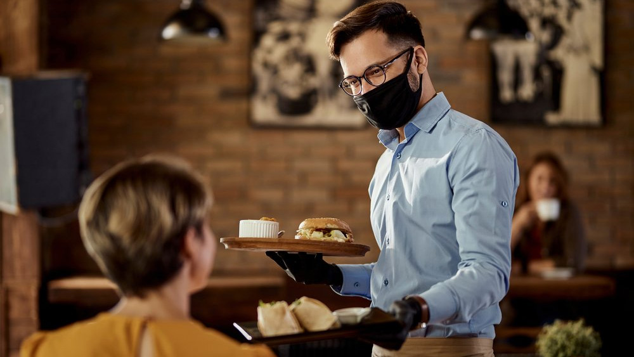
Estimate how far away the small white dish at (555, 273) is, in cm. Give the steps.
Edge pixels: (541, 274), (574, 274)
Real size ~ 21.5 cm
Size in pixels = 574 - 541 = 33 px
Focal length ~ 750 px
Distance from the camera = focal length * real size / size in pixels = 750 * 21.5 / 33 = 488.6 cm
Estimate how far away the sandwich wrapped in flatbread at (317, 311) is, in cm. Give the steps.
Edge pixels: (289, 305), (338, 325)
Real size ~ 11.7 cm
Size in pixels = sqrt((338 - 289)**2 + (325 - 305)**2) = 53 px
Distance from the camera = focal length * real size / size in pixels = 750 * 11.7 / 53 = 165.6 cm
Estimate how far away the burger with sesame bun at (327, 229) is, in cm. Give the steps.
Edge pixels: (295, 231), (353, 236)
Real size ~ 17.6 cm
Size in pixels = sqrt((353 - 295)**2 + (236 - 231)**2) = 58 px
Distance from the camera = focal length * real size / size in pixels = 750 * 17.6 / 58 = 227.6 cm
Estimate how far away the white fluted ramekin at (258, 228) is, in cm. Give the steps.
Edge pixels: (238, 228), (279, 229)
Real size ~ 12.3 cm
Size in pixels = sqrt((279 - 238)**2 + (229 - 228)**2) = 41 px
Distance from the camera = focal length * real size / size in pixels = 750 * 12.3 / 41 = 225.0 cm
